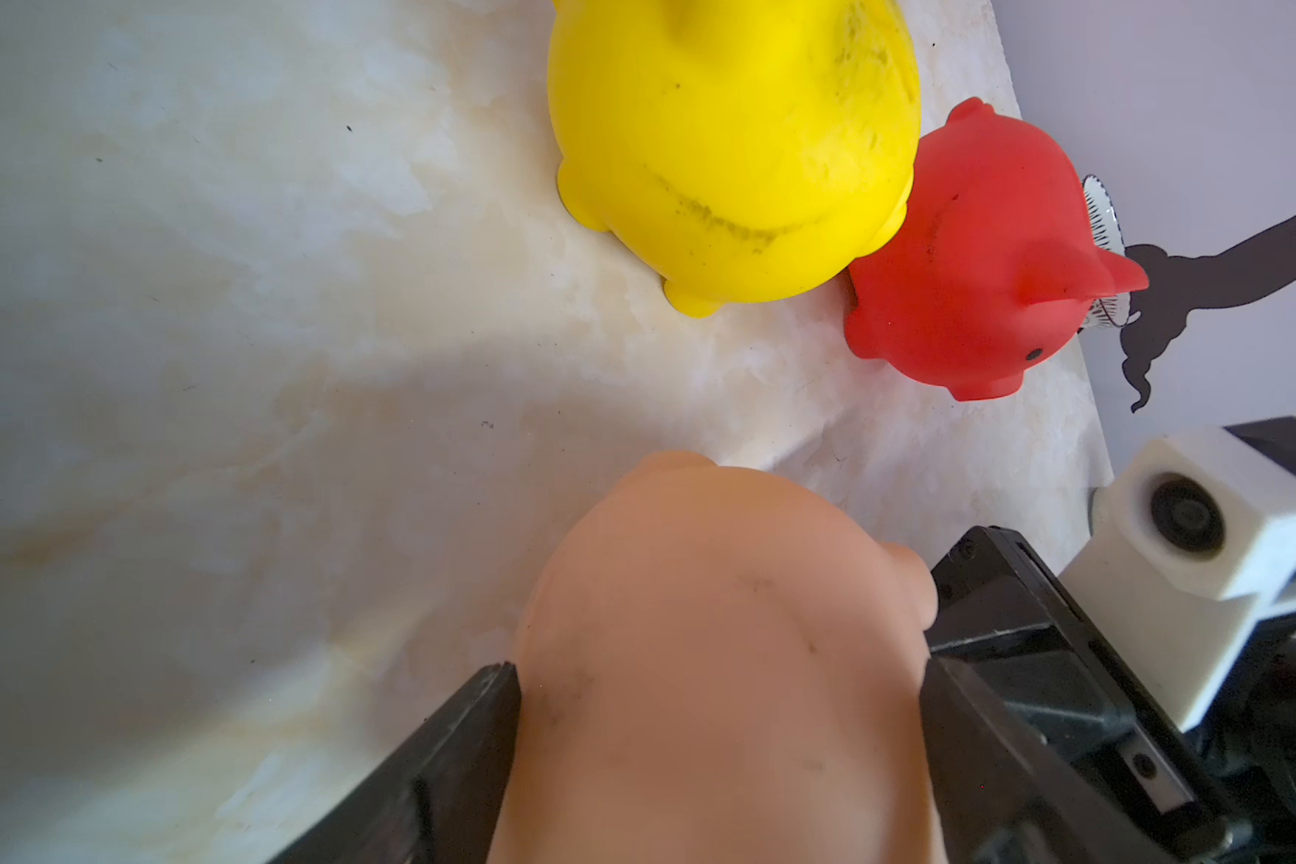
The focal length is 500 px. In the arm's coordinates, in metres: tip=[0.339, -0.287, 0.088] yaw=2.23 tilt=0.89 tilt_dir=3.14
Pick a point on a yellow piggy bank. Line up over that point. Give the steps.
Yellow piggy bank: at (735, 106)
Spot straight below the gripper: (713, 696)
Gap right in the picture ≈ 0.001 m
Gap up in the picture ≈ 0.118 m
Picture right, in the arm's axes = (cos(yaw), sin(yaw)) = (cos(2.23), sin(2.23)) = (-0.612, 0.790)
Picture up, in the arm's axes = (-sin(yaw), cos(yaw)) = (-0.790, -0.612)
Move = gap right × picture right + gap up × picture up = 0.001 × (-0.612, 0.790) + 0.118 × (-0.790, -0.612) = (-0.094, -0.071) m
Target = tip + move = (0.339, -0.287) + (-0.094, -0.071) = (0.245, -0.358) m
Distance to move = √((-0.094)² + (-0.071)²) = 0.118 m
Lined up to begin with (within 0.02 m)? 0.118 ≥ 0.02, so no
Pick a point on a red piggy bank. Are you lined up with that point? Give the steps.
Red piggy bank: at (981, 288)
Spot straight below the gripper: (713, 696)
Gap right in the picture ≈ 0.143 m
Gap up in the picture ≈ 0.118 m
Picture right, in the arm's axes = (cos(yaw), sin(yaw)) = (cos(2.23), sin(2.23)) = (-0.612, 0.790)
Picture up, in the arm's axes = (-sin(yaw), cos(yaw)) = (-0.790, -0.612)
Move = gap right × picture right + gap up × picture up = 0.143 × (-0.612, 0.790) + 0.118 × (-0.790, -0.612) = (-0.181, 0.041) m
Target = tip + move = (0.339, -0.287) + (-0.181, 0.041) = (0.158, -0.246) m
Distance to move = √((-0.181)² + 0.041²) = 0.186 m
Lined up (within 0.02 m)? 0.186 ≥ 0.02, so no
